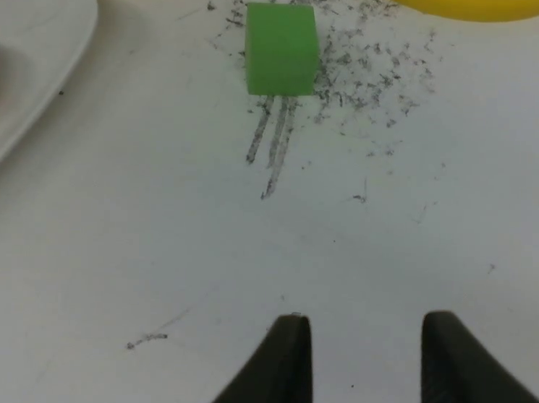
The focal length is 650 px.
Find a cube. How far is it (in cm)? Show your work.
Location: (281, 48)
Opposite edges: (282, 4), (282, 94)
Size in pixels = 94 − 4 = 90 px
Physical size ≈ 4.6 cm
Distance = focal length × physical size ÷ size in pixels = 650 × 4.6 ÷ 90 = 33.2 cm
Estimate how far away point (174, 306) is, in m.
0.28
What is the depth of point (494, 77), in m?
0.39
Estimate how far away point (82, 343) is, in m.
0.27
